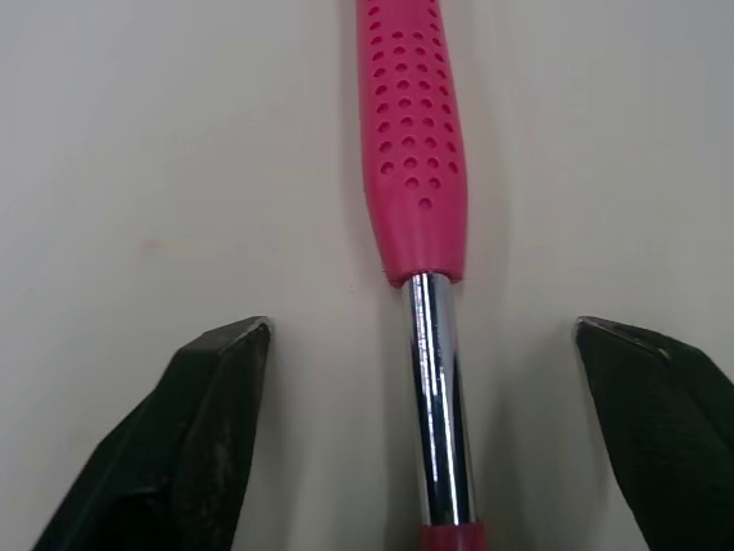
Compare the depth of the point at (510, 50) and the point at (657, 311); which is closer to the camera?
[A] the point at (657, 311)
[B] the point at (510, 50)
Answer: A
